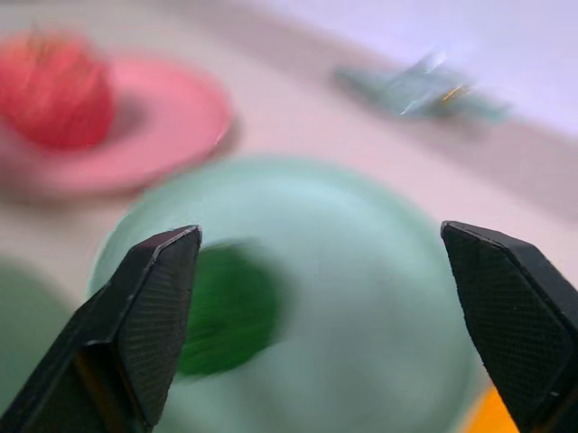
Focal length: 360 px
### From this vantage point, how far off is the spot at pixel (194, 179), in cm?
24.7

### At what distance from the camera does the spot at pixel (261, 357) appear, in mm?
172

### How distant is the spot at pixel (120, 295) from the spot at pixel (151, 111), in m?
0.310

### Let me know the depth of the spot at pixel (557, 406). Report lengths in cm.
6.2

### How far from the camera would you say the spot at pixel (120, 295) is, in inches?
2.5

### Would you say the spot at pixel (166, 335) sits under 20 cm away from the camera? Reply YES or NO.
YES

